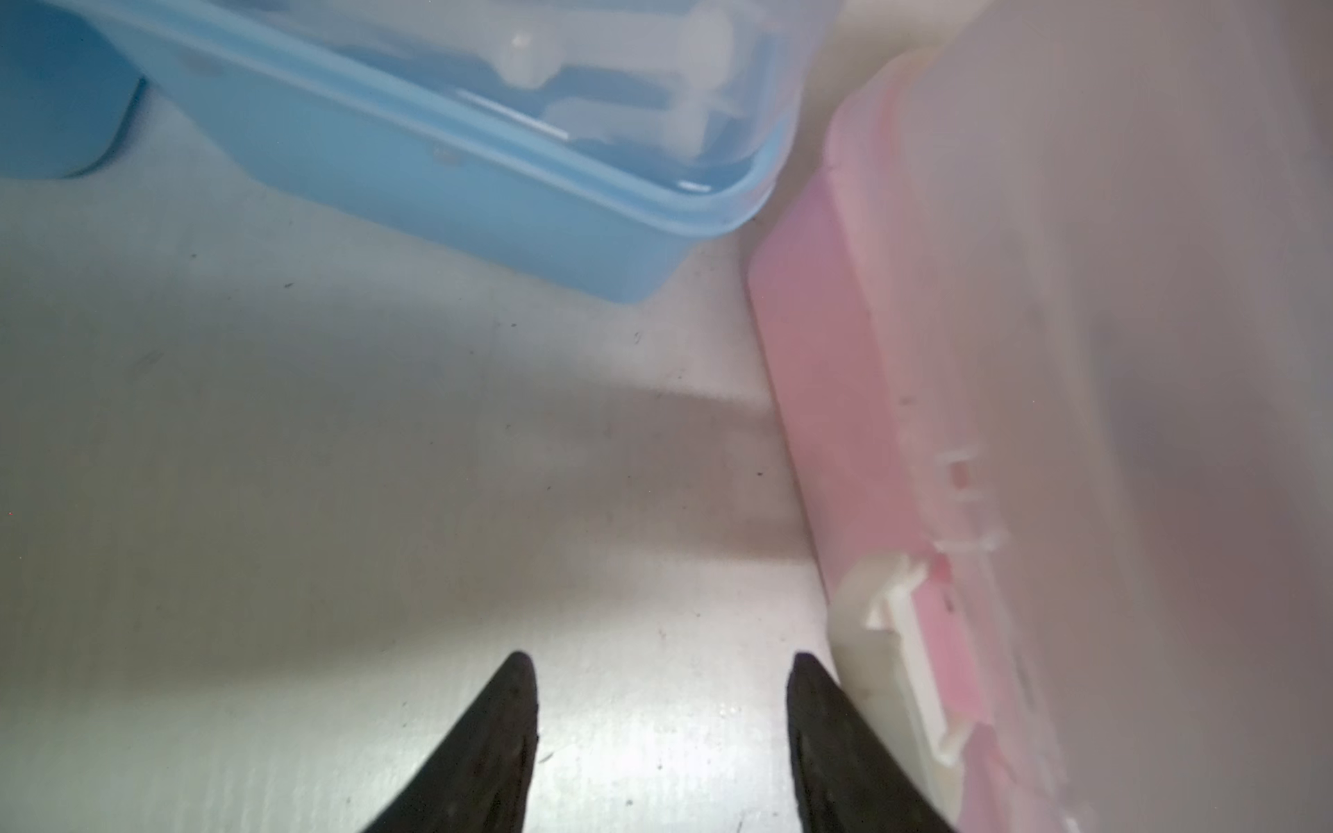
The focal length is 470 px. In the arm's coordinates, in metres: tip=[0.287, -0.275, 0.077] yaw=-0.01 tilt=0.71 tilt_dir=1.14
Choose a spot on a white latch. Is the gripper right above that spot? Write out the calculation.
White latch: pixel (892, 629)
Spot straight below the gripper: (601, 607)
Gap right in the image ≈ 0.055 m
Gap up in the image ≈ 0.006 m (measured in the arm's xy plane; from this camera angle, the point appears below the landing spot)
Image right, in the arm's axes = (cos(yaw), sin(yaw)) = (cos(-0.01), sin(-0.01)) = (1.000, -0.010)
Image up, in the arm's axes = (-sin(yaw), cos(yaw)) = (0.010, 1.000)
Move = gap right × image right + gap up × image up = 0.055 × (1.000, -0.010) + 0.006 × (0.010, 1.000) = (0.055, 0.005) m
Goal = tip + move = (0.287, -0.275) + (0.055, 0.005) = (0.342, -0.270) m
Length of the move = √(0.055² + 0.005²) = 0.055 m
Lined up (within 0.02 m)? 0.055 ≥ 0.02, so no
